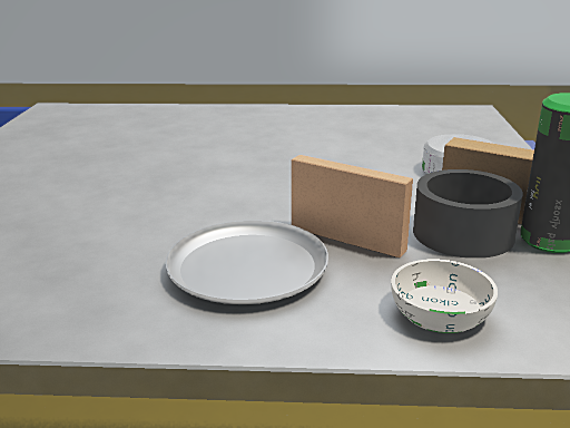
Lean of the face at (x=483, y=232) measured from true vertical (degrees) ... 0°
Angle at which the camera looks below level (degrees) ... 25°
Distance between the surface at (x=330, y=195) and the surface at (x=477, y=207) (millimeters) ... 129 mm
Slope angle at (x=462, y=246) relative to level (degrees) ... 90°
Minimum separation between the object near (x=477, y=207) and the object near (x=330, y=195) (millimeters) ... 21 mm
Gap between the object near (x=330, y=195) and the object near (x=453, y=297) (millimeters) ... 46 mm
